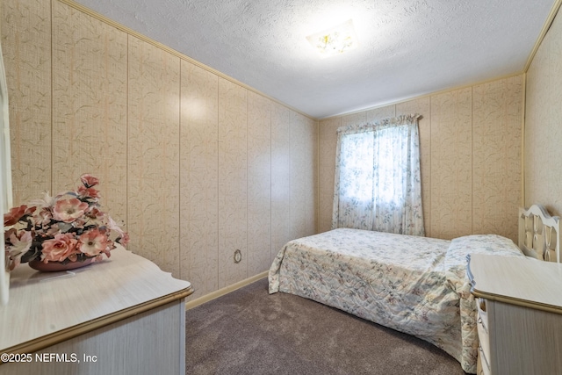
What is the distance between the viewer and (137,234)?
5.96 feet

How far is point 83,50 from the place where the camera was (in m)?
1.58

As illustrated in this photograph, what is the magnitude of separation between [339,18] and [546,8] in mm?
1389

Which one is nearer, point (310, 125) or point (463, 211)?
point (463, 211)

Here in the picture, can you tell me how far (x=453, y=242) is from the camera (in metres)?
2.28

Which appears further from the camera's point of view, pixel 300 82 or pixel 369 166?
pixel 369 166

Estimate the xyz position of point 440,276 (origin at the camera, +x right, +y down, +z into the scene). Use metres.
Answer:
(1.18, 0.65, 1.67)

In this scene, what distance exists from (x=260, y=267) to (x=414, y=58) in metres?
2.81

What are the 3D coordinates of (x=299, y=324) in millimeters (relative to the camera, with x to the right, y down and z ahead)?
(161, 1171, 1933)

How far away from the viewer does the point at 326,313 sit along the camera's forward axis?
6.91ft

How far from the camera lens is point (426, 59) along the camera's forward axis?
2146 millimetres

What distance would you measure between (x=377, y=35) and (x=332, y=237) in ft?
6.87

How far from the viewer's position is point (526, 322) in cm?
76

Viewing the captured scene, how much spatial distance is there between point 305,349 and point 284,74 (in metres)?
2.52

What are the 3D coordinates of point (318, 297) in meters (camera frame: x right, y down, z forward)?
(0.38, 1.10, 2.28)

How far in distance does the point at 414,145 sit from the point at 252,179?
2.18 meters

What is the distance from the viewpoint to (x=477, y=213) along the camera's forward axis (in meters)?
2.64

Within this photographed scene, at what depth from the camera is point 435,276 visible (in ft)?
5.54

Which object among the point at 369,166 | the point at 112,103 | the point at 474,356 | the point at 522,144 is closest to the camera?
the point at 474,356

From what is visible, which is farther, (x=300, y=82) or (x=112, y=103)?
(x=300, y=82)

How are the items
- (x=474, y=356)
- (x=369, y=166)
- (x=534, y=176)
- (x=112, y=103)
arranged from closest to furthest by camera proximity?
(x=474, y=356)
(x=112, y=103)
(x=534, y=176)
(x=369, y=166)

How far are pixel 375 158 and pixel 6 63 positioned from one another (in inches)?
140

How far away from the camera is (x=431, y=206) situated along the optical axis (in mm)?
2928
